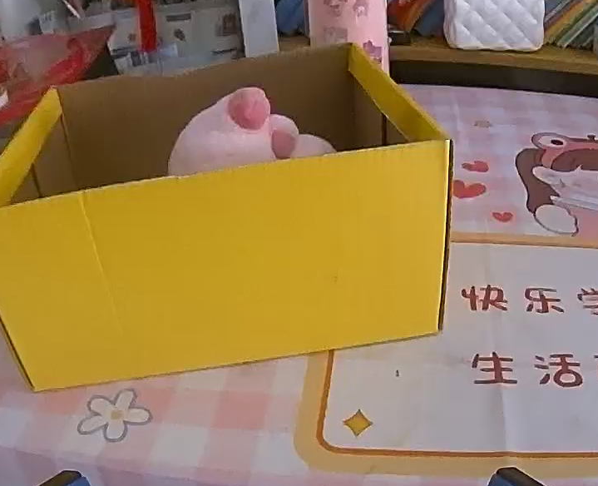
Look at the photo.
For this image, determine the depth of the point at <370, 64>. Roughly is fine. 409mm.
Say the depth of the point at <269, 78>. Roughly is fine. 465mm.
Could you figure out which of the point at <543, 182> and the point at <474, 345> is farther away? The point at <543, 182>.
